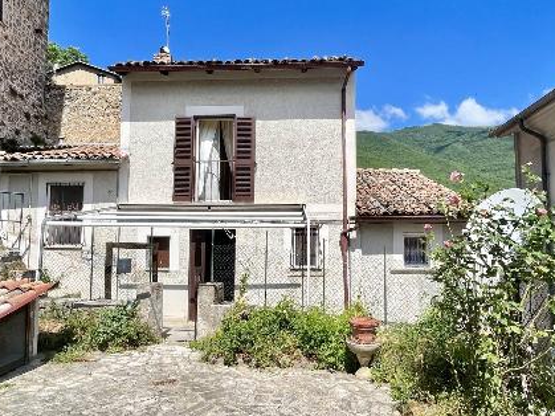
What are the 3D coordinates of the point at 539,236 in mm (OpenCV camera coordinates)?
(3427, 371, 5426)

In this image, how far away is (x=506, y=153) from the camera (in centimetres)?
5268

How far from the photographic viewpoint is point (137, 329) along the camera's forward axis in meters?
12.2

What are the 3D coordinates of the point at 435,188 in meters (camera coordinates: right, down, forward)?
(6.65, -0.82, 17.79)

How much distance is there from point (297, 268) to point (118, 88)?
16941 millimetres

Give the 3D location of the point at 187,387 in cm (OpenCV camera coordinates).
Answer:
(-177, 359, 917)

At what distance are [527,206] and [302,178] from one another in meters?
10.2

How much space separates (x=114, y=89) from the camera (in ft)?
84.3

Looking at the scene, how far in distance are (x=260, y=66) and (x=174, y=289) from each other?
834cm

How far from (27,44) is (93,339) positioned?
18.0m

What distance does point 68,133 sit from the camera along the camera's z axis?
82.7 ft

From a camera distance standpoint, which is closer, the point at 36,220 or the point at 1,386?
the point at 1,386

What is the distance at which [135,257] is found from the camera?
16002 mm

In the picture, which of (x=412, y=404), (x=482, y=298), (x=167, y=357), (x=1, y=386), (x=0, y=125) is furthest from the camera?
(x=0, y=125)

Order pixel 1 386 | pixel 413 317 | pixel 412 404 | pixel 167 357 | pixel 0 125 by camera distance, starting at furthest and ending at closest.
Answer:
1. pixel 0 125
2. pixel 413 317
3. pixel 167 357
4. pixel 1 386
5. pixel 412 404

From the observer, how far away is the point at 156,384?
9.33 metres

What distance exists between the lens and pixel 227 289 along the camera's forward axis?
633 inches

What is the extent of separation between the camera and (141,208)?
51.9 ft

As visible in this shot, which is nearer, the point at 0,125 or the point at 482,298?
the point at 482,298

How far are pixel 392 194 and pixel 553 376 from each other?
1164cm

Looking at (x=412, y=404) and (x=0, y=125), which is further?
(x=0, y=125)

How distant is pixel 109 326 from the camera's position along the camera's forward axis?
39.8 feet

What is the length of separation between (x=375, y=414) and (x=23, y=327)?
8339 mm
